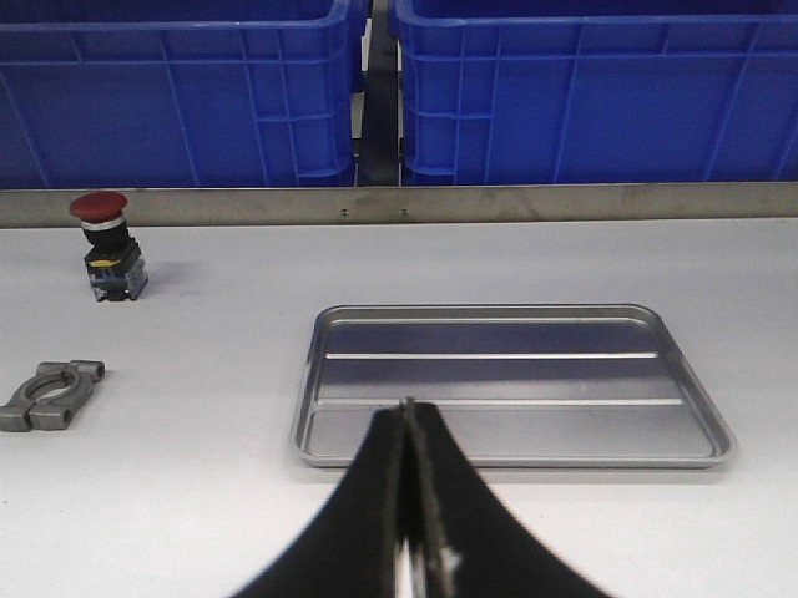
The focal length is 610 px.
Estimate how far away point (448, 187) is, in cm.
53.4
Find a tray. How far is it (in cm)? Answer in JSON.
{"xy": [536, 385], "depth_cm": 36.7}
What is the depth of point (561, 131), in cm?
50.9
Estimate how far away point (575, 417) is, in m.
0.34
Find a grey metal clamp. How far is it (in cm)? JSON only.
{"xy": [31, 410], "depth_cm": 34.5}
